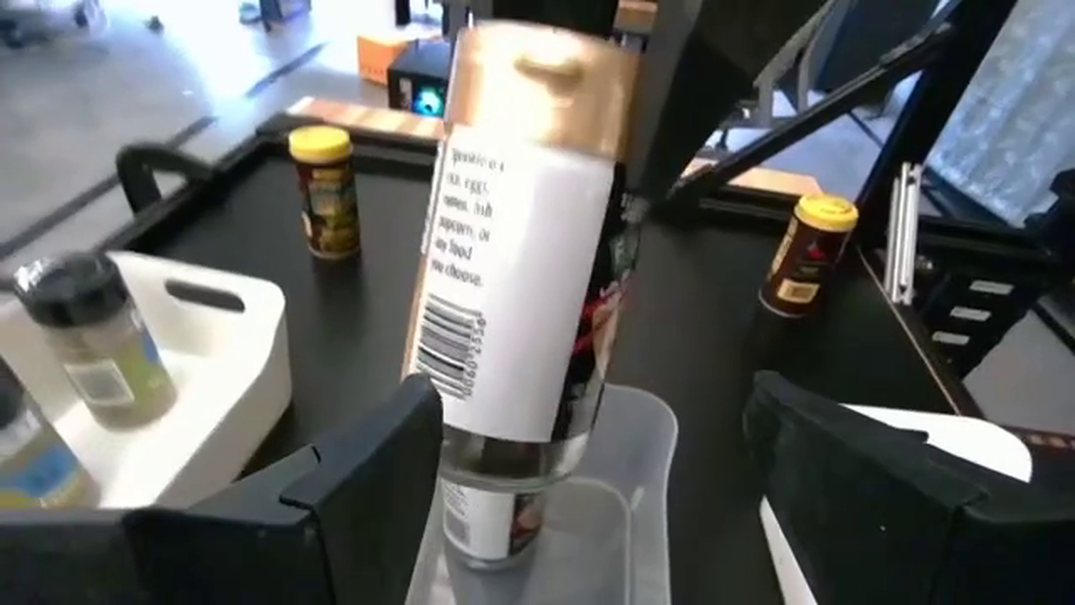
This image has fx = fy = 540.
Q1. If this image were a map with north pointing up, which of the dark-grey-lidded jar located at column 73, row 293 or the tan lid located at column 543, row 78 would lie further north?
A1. The tan lid.

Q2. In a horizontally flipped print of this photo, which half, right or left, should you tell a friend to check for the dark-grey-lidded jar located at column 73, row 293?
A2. Right.

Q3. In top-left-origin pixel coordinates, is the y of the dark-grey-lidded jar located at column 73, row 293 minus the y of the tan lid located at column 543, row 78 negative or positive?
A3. Positive.

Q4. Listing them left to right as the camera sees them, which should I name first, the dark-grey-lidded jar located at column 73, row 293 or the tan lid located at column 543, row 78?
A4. The dark-grey-lidded jar.

